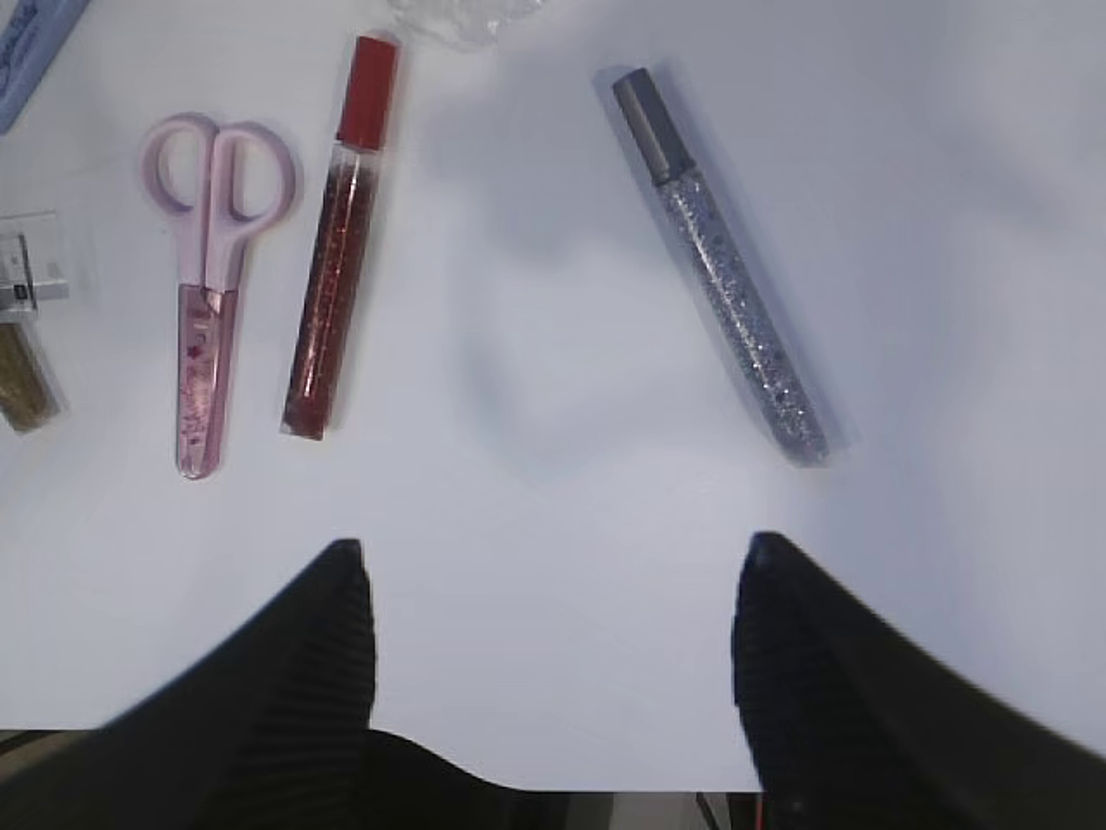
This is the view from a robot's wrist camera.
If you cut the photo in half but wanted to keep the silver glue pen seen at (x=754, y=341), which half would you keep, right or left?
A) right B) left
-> A) right
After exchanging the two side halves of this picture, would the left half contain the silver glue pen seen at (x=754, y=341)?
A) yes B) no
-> A) yes
